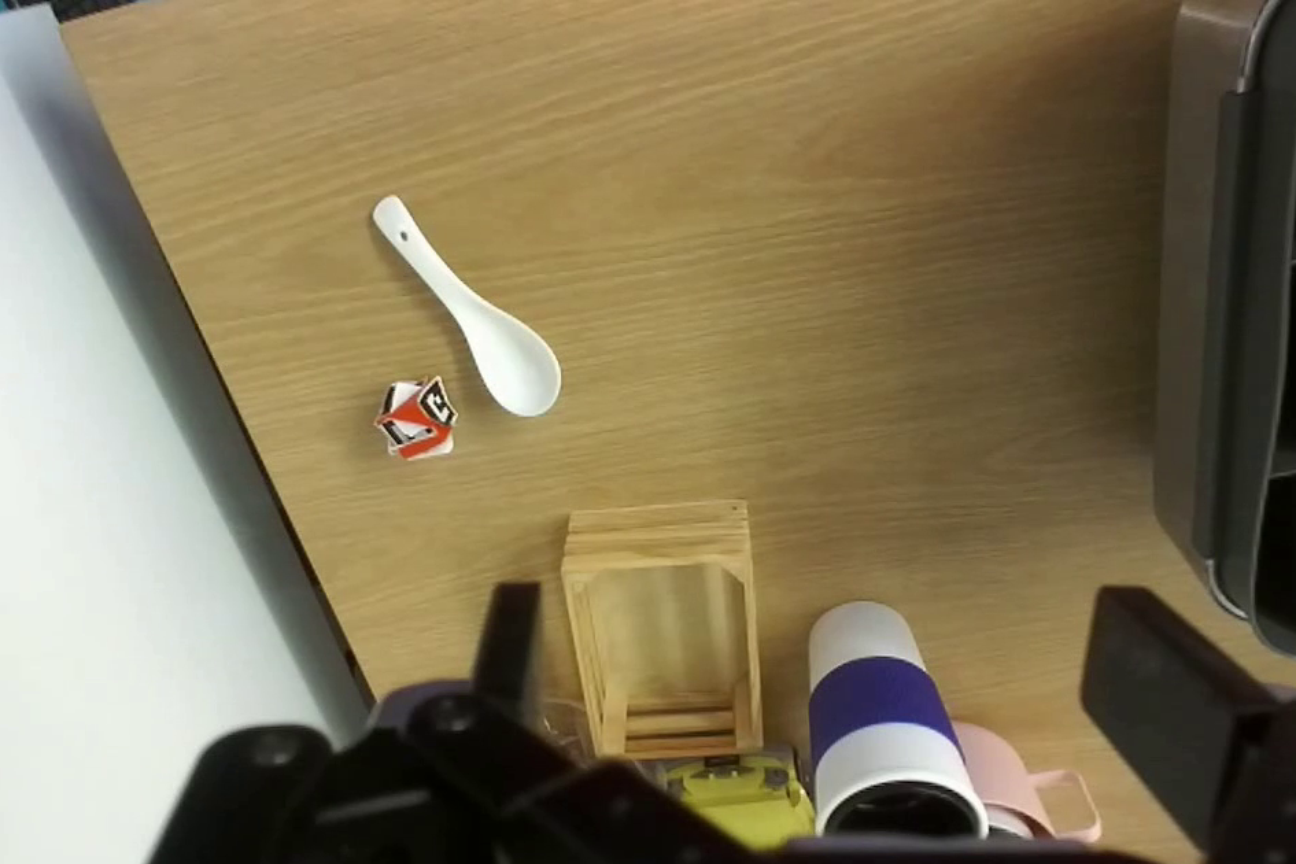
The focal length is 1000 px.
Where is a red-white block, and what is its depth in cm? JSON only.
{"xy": [417, 417], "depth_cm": 56.5}
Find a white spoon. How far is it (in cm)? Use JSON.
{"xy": [483, 314], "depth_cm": 54.7}
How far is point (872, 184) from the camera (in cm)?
51.9
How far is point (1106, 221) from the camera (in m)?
0.525
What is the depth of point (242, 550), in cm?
74.0
